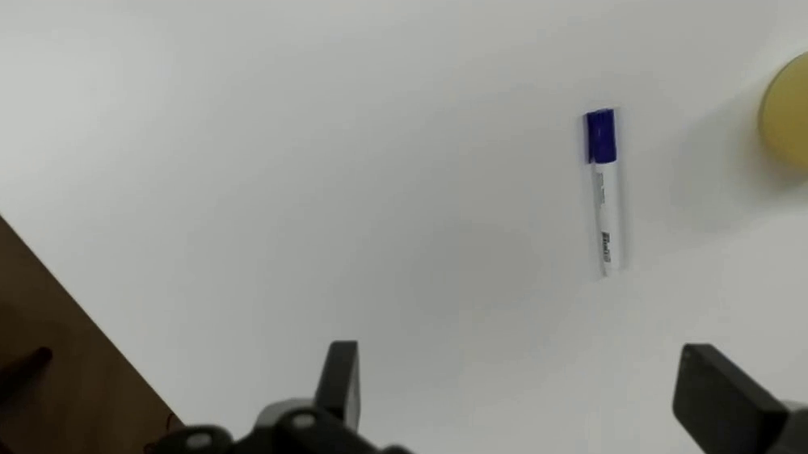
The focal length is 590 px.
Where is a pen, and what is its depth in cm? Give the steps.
Position in the image: (605, 192)
Edges: (598, 109), (611, 271)
Size in the image = √((611 - 598)² + (271 - 109)²) = 163 px
Actual size ≈ 12.8 cm
Distance from the camera = focal length · actual size / size in the image = 590 · 12.8 / 163 = 46.3 cm
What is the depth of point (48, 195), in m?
0.464
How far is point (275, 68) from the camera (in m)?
0.427
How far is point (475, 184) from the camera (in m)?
0.462
